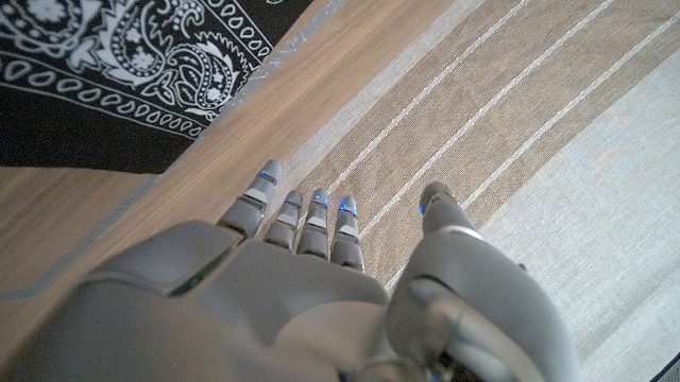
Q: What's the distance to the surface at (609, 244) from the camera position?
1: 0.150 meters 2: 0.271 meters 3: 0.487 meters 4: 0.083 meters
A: 3: 0.487 meters
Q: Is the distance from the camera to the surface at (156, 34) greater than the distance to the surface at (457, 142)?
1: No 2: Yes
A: 1: No
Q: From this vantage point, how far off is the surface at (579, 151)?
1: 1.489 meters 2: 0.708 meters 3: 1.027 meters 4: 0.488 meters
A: 4: 0.488 meters
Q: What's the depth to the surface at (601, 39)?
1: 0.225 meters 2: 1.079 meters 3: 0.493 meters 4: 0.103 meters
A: 3: 0.493 meters
